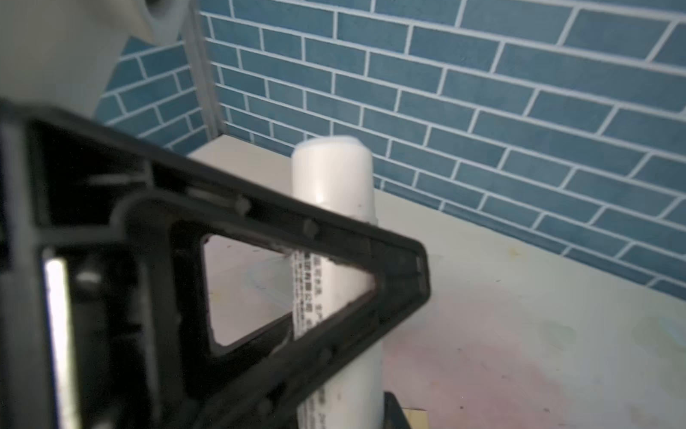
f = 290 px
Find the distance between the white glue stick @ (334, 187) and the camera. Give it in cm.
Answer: 7.6
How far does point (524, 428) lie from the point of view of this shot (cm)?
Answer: 29.0
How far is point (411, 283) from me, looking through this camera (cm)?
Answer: 7.3
